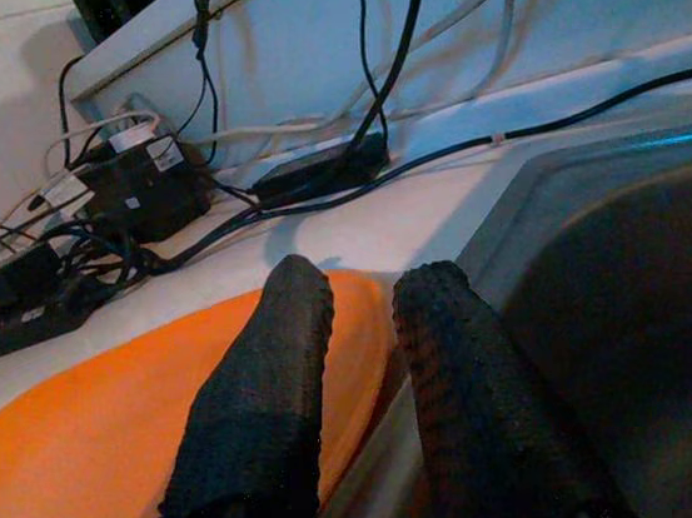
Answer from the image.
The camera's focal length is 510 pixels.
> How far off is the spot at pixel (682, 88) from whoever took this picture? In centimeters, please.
32.2 centimeters
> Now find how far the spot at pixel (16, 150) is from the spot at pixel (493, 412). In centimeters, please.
77.2 centimeters
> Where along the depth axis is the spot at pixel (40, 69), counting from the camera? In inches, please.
26.8 inches
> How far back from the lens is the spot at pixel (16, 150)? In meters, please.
0.656 meters
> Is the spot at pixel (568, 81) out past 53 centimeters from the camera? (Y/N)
N
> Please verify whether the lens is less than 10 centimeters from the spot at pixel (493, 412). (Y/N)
Y
